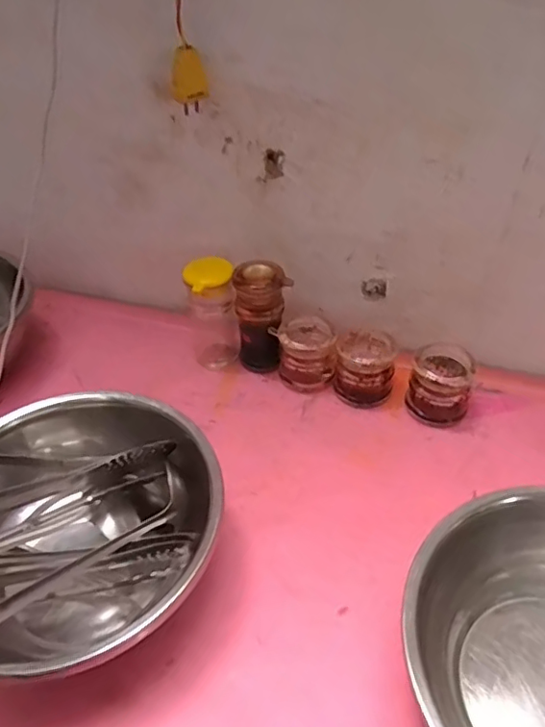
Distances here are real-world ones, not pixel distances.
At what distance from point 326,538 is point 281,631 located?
0.097m

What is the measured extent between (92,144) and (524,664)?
2.338 feet

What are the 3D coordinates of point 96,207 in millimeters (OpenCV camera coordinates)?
(-244, -217, 788)

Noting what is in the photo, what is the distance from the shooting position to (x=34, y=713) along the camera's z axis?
0.439 meters

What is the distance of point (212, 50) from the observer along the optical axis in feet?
1.862

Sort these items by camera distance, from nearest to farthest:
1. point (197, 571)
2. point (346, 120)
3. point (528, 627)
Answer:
point (197, 571) < point (528, 627) < point (346, 120)

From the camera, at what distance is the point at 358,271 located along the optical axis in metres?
0.702

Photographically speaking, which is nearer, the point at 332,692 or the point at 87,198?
the point at 332,692

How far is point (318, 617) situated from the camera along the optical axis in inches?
19.43

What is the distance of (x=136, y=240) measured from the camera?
2.622 ft

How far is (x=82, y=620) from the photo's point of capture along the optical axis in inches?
19.38

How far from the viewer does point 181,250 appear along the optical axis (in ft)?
2.556

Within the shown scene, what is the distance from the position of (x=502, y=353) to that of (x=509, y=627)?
34.6 cm

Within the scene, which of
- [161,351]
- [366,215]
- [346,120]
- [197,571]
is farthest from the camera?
[161,351]

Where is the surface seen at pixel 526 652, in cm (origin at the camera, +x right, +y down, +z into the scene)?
(20.6, 23.5, 46.1)

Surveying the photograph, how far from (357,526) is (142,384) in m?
0.317

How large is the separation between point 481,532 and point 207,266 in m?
0.404

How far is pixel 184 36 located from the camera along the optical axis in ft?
1.788

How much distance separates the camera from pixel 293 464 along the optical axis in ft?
2.013

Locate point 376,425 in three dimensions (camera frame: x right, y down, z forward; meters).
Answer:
(0.120, 0.072, 0.656)

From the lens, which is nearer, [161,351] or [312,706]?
[312,706]

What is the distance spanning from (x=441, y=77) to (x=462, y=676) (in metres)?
0.516

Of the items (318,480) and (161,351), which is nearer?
(318,480)
